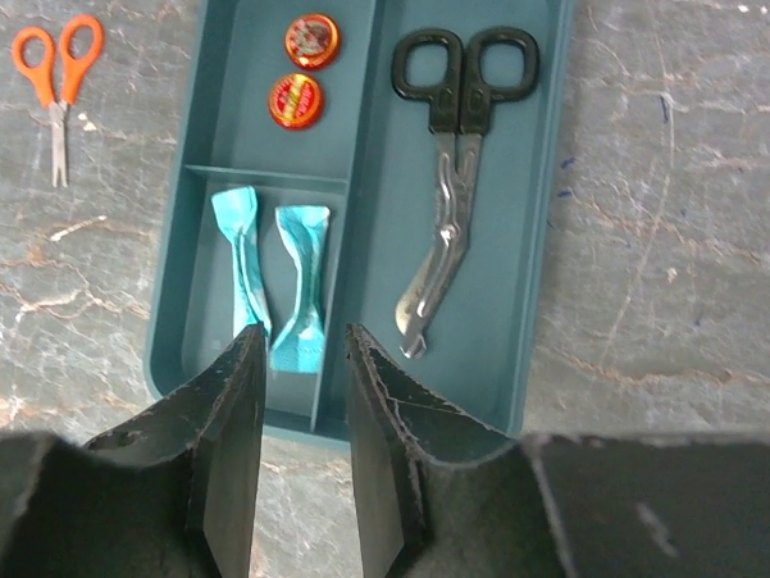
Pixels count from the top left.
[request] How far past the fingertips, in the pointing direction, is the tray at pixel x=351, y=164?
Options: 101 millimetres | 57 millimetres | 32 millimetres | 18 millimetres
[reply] 101 millimetres
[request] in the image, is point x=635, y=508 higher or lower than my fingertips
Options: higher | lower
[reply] lower
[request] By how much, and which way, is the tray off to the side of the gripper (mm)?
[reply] right 19 millimetres
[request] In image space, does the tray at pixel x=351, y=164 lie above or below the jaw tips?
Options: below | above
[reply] above
